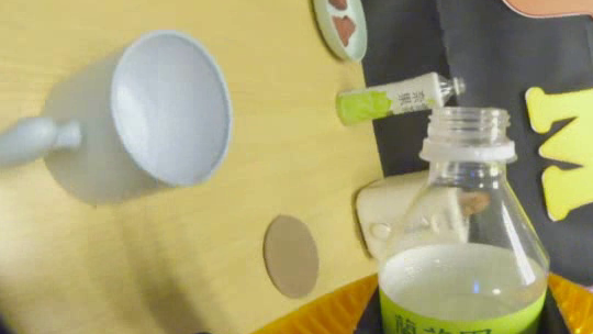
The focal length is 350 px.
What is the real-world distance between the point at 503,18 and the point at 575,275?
72.3 centimetres

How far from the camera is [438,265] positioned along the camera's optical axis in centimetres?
9.7

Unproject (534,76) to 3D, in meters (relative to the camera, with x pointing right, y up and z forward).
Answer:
(0.487, 0.222, 0.596)

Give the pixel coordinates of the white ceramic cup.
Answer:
(133, 117)

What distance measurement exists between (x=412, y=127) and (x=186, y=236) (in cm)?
57.9

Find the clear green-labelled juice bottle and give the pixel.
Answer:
[462,291]

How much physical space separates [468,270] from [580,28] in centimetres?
80.3

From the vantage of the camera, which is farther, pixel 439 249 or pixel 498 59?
pixel 498 59

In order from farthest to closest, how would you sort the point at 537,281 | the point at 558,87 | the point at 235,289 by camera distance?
1. the point at 558,87
2. the point at 235,289
3. the point at 537,281

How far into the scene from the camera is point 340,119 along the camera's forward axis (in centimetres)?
55.3

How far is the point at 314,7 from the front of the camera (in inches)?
20.36

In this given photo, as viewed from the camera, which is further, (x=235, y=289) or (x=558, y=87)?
(x=558, y=87)

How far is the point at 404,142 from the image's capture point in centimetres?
71.5

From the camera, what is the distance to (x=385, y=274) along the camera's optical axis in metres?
0.111

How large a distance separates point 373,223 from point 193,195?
1.020 ft

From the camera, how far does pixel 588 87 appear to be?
0.550 metres

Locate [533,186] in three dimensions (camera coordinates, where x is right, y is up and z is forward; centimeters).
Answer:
(49.7, -5.8, 63.3)

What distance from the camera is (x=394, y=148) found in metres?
0.726

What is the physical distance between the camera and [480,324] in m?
0.086
